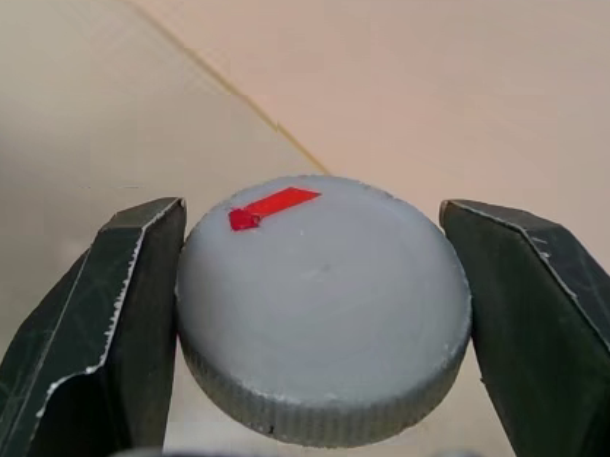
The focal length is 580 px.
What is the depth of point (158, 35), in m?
0.437
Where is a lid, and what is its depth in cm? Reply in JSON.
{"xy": [320, 308], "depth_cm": 8.1}
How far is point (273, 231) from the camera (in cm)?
9.1
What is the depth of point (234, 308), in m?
0.081
